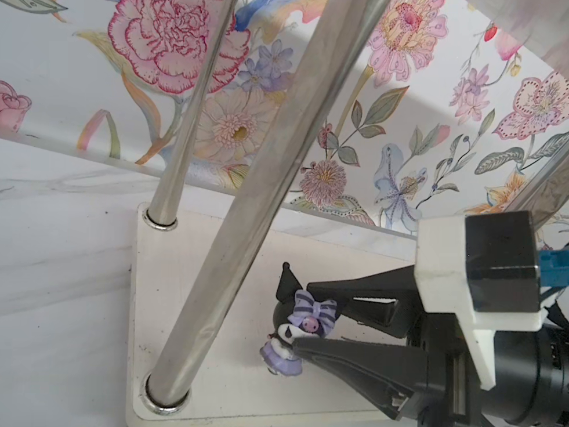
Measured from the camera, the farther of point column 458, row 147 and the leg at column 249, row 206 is point column 458, row 147.
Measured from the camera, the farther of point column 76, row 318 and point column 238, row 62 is point column 238, row 62.
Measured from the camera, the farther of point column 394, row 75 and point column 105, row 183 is point column 394, row 75.
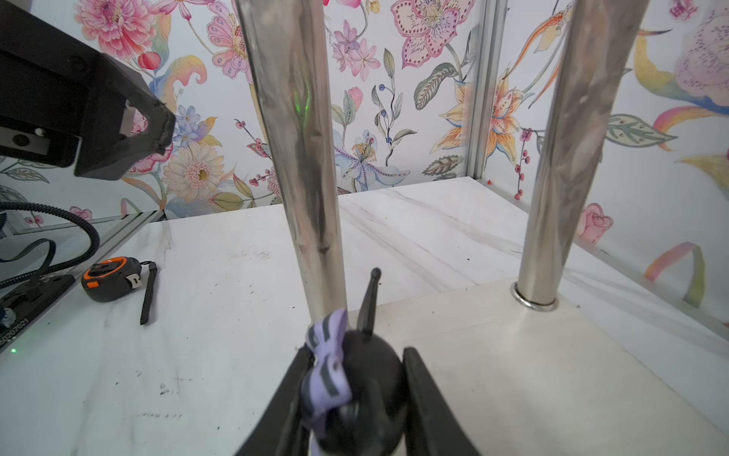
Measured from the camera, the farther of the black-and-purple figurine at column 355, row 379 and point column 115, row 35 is point column 115, row 35.
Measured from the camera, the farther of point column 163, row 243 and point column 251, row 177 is point column 251, row 177.
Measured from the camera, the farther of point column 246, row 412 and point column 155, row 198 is point column 155, row 198.
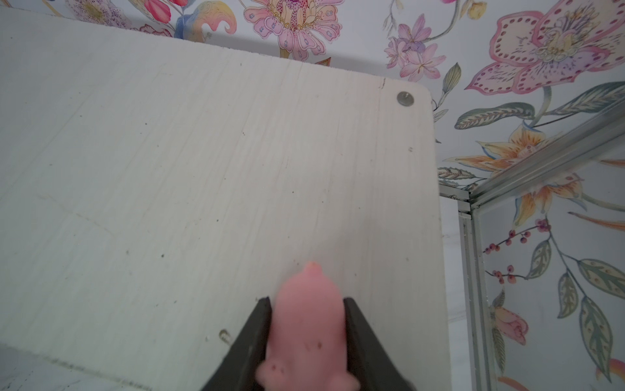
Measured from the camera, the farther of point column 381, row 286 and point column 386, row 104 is point column 386, row 104.
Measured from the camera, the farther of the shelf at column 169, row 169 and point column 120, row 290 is the shelf at column 169, row 169.
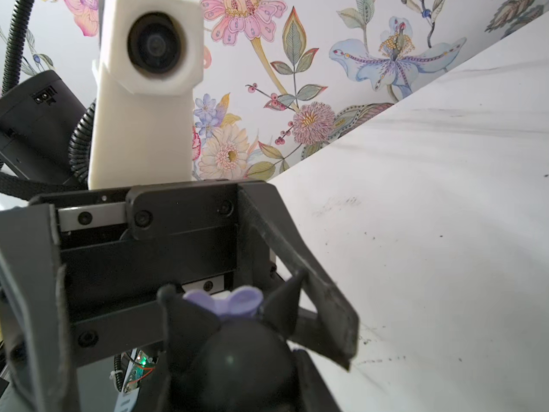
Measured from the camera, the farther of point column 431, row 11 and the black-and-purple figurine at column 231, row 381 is point column 431, row 11.
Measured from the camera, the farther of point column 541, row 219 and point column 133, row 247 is point column 541, row 219.
